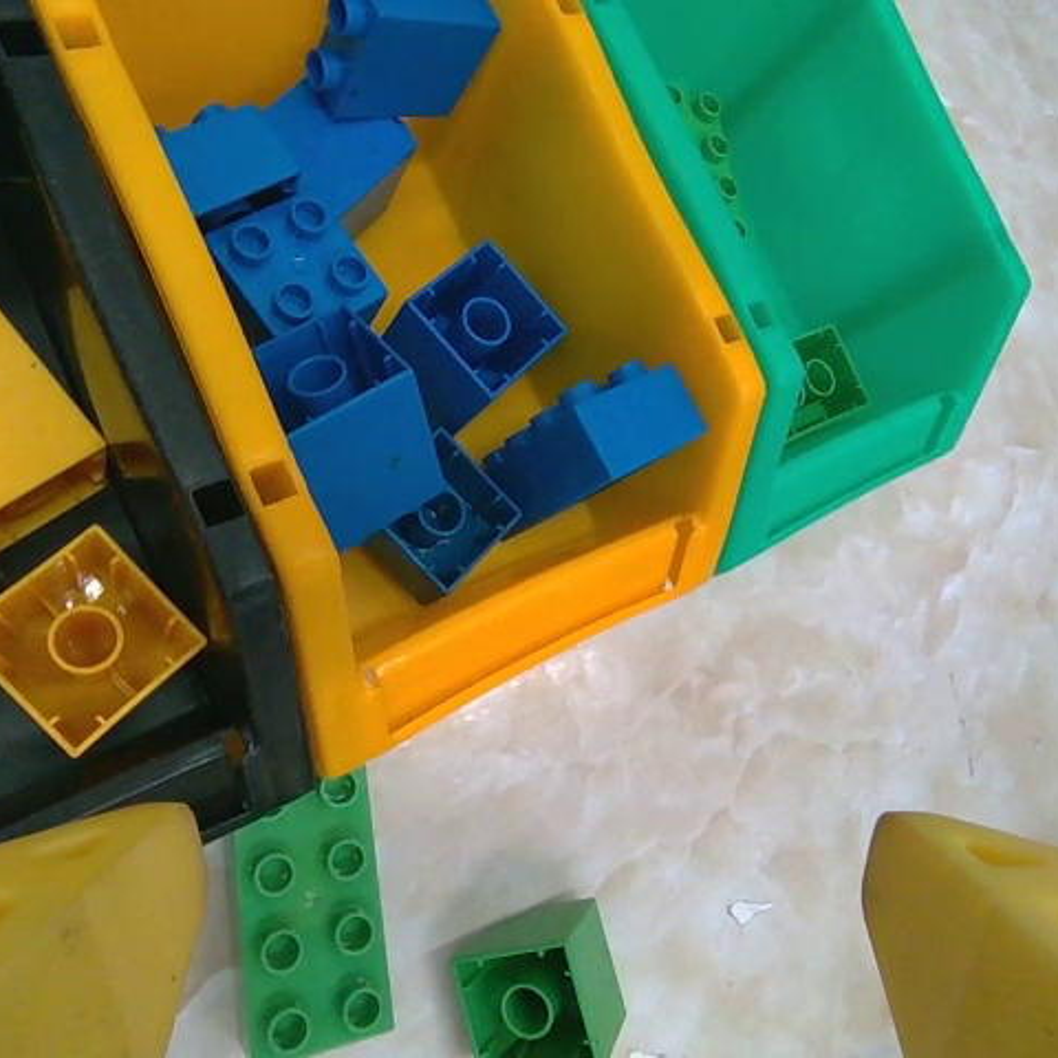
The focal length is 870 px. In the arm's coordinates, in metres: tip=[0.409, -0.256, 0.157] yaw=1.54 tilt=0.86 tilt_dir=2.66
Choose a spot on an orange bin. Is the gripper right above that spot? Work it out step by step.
Orange bin: at (543, 640)
Going straight down, the gripper lands at: (295, 824)
Gap right in the image ≈ 0.054 m
Gap up in the image ≈ 0.044 m
Image right, in the arm's axes = (cos(yaw), sin(yaw)) = (cos(1.54), sin(1.54)) = (0.031, 1.000)
Image up, in the arm's axes = (-sin(yaw), cos(yaw)) = (-1.000, 0.031)
Move = gap right × image right + gap up × image up = 0.054 × (0.031, 1.000) + 0.044 × (-1.000, 0.031) = (-0.042, 0.055) m
Goal = tip + move = (0.409, -0.256) + (-0.042, 0.055) = (0.367, -0.201) m
Length of the move = √((-0.042)² + 0.055²) = 0.069 m
Lined up (within 0.02 m)? 0.069 ≥ 0.02, so no
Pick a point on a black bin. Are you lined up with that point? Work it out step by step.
Black bin: at (281, 706)
Going straight down, the gripper lands at: (295, 824)
Gap right in the image ≈ -0.012 m
Gap up in the image ≈ 0.023 m
Image right, in the arm's axes = (cos(yaw), sin(yaw)) = (cos(1.54), sin(1.54)) = (0.031, 1.000)
Image up, in the arm's axes = (-sin(yaw), cos(yaw)) = (-1.000, 0.031)
Move = gap right × image right + gap up × image up = -0.012 × (0.031, 1.000) + 0.023 × (-1.000, 0.031) = (-0.023, -0.011) m
Goal = tip + move = (0.409, -0.256) + (-0.023, -0.011) = (0.386, -0.267) m
Length of the move = √((-0.023)² + (-0.011)²) = 0.025 m
Lined up (within 0.02 m)? 0.025 ≥ 0.02, so no
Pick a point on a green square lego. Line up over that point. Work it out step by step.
Green square lego: at (538, 1003)
Going straight down, the gripper lands at: (295, 824)
Gap right in the image ≈ 0.066 m
Gap up in the image ≈ -0.044 m
Image right, in the arm's axes = (cos(yaw), sin(yaw)) = (cos(1.54), sin(1.54)) = (0.031, 1.000)
Image up, in the arm's axes = (-sin(yaw), cos(yaw)) = (-1.000, 0.031)
Move = gap right × image right + gap up × image up = 0.066 × (0.031, 1.000) + (-0.044) × (-1.000, 0.031) = (0.046, 0.065) m
Goal = tip + move = (0.409, -0.256) + (0.046, 0.065) = (0.455, -0.191) m
Length of the move = √(0.046² + 0.065²) = 0.080 m
Lined up before the move (within 0.02 m)? 0.080 ≥ 0.02, so no
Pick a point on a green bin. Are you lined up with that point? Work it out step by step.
Green bin: at (895, 422)
Going straight down, the gripper lands at: (295, 824)
Gap right in the image ≈ 0.173 m
Gap up in the image ≈ 0.121 m
Image right, in the arm's axes = (cos(yaw), sin(yaw)) = (cos(1.54), sin(1.54)) = (0.031, 1.000)
Image up, in the arm's axes = (-sin(yaw), cos(yaw)) = (-1.000, 0.031)
Move = gap right × image right + gap up × image up = 0.173 × (0.031, 1.000) + 0.121 × (-1.000, 0.031) = (-0.116, 0.177) m
Goal = tip + move = (0.409, -0.256) + (-0.116, 0.177) = (0.293, -0.079) m
Length of the move = √((-0.116)² + 0.177²) = 0.212 m
Lined up (within 0.02 m)? 0.212 ≥ 0.02, so no
